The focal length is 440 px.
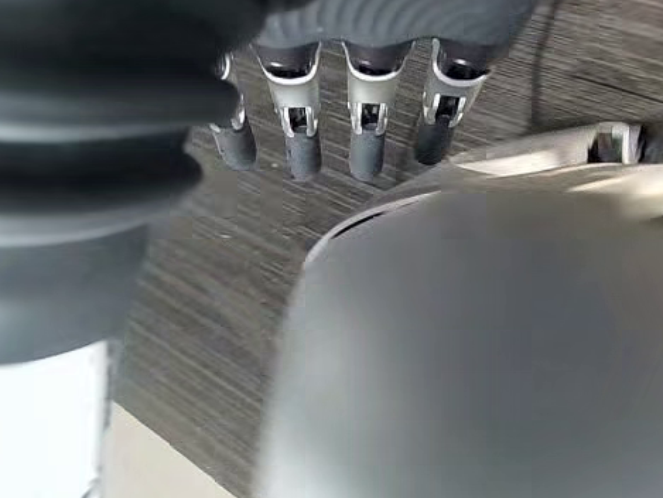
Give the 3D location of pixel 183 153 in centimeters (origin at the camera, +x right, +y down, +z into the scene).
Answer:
(-2.1, -1.4, 6.4)

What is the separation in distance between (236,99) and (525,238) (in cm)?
9.7

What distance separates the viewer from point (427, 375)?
4.07 inches

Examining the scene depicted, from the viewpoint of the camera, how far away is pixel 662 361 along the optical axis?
0.321ft

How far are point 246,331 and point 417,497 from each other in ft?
2.810

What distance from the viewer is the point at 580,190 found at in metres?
0.166

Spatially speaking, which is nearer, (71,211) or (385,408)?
(71,211)

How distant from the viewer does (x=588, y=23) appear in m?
0.531

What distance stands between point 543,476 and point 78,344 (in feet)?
0.280

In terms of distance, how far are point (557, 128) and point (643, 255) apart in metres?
0.518

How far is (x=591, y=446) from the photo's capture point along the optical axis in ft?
0.285

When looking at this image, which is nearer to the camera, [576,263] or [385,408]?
[385,408]

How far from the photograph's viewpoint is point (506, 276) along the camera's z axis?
12.1 centimetres

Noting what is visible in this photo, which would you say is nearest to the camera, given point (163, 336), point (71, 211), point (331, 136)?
point (71, 211)

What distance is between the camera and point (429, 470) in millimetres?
89

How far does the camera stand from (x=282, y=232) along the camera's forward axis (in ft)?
2.689

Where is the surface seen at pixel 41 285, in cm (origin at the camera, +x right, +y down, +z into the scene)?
(-4.0, 0.5, 6.1)

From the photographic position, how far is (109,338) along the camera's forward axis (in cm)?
7.7

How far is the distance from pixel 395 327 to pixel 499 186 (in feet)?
0.232

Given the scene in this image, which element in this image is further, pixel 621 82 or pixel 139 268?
pixel 621 82

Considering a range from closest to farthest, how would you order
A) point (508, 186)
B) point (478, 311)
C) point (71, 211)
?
point (71, 211)
point (478, 311)
point (508, 186)

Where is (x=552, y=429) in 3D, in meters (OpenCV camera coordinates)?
(0.044, 0.036, 0.090)
